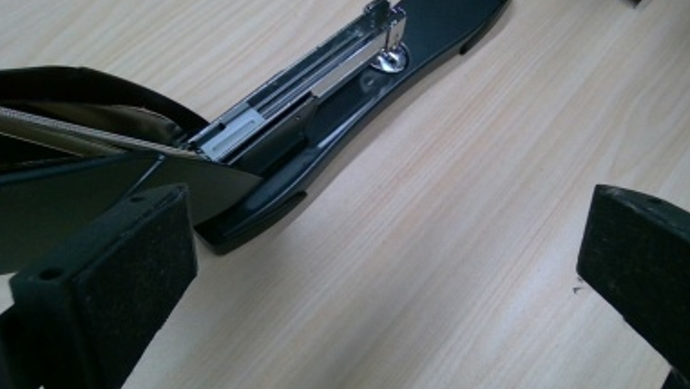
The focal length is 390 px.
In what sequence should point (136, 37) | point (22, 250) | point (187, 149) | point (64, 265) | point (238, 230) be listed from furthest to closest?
1. point (136, 37)
2. point (238, 230)
3. point (187, 149)
4. point (22, 250)
5. point (64, 265)

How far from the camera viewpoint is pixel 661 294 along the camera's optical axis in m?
0.070

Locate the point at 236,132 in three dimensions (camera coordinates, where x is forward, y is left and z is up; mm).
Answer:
(165, 45, 25)

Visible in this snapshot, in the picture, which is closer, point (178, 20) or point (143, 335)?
point (143, 335)

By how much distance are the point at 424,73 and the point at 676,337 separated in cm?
18.1

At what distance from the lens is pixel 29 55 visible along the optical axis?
0.234m

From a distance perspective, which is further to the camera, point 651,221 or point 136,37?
point 136,37

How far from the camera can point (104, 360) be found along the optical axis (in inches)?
2.49

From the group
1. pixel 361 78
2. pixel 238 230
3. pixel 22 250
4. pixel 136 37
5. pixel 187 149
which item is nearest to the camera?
pixel 22 250

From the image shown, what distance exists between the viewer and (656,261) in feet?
0.231

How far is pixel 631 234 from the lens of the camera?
0.076 m

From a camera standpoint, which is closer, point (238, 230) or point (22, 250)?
point (22, 250)

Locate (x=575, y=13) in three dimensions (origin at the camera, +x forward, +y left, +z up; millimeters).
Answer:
(250, -151, 119)

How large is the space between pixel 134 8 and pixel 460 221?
235 millimetres

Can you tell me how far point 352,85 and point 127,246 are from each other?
15.8 cm

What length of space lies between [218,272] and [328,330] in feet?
0.190

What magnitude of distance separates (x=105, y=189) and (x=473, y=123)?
0.183 metres

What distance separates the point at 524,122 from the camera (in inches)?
8.56

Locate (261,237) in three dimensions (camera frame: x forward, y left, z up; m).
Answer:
(0.191, 0.040, -0.021)

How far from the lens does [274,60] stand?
23.3cm

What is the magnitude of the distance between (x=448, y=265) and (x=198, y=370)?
4.74 inches

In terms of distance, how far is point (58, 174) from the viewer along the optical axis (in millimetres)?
91

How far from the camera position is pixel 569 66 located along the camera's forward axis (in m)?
0.234
